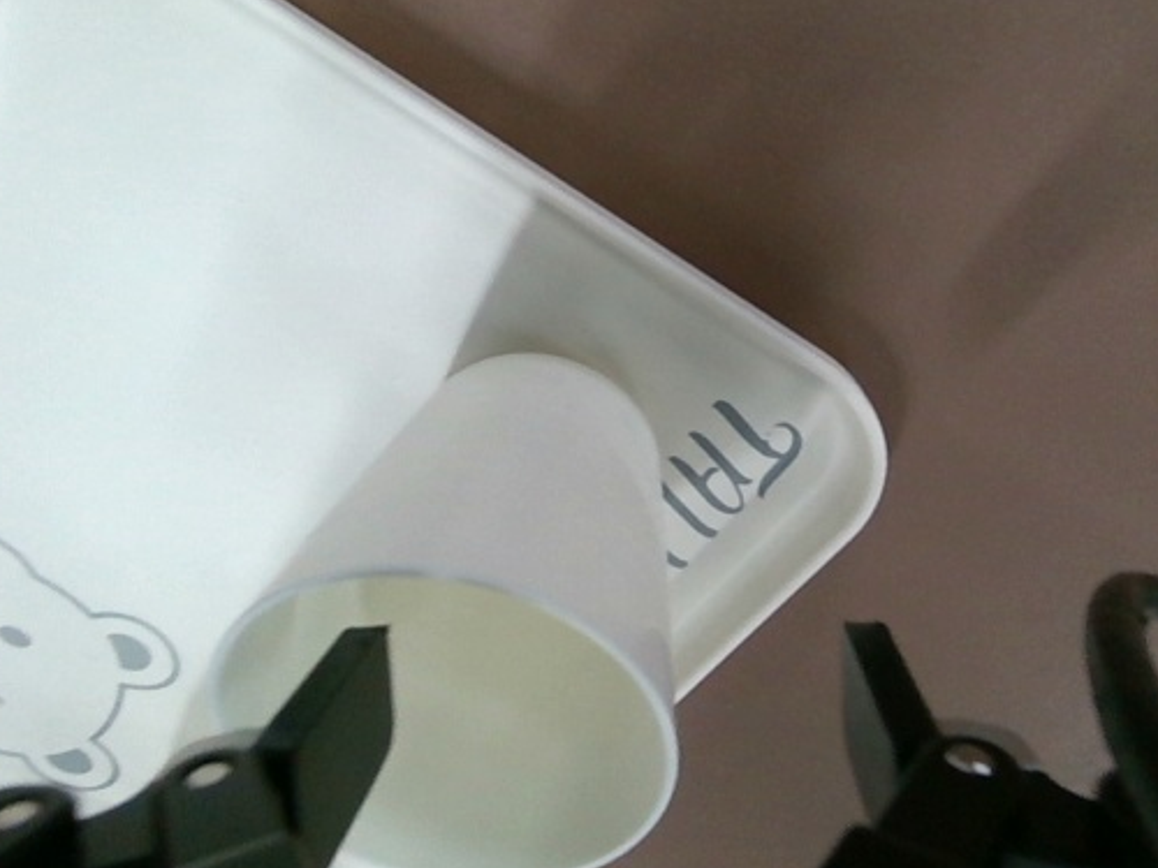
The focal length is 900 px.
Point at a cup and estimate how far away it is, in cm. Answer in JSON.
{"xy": [496, 538], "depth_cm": 13.2}
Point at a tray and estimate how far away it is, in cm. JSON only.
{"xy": [218, 248], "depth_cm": 19.8}
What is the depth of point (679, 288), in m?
0.193
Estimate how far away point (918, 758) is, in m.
0.111
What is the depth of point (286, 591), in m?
0.125
